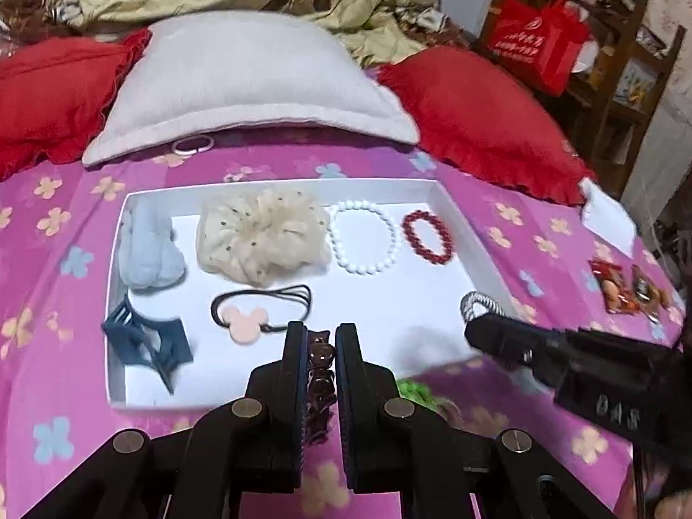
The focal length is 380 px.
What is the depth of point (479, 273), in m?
0.357
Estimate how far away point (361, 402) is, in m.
0.086
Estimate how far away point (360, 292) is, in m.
0.334
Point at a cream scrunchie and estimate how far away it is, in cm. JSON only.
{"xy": [261, 236], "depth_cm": 30.9}
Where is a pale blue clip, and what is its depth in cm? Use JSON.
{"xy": [149, 252], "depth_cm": 27.4}
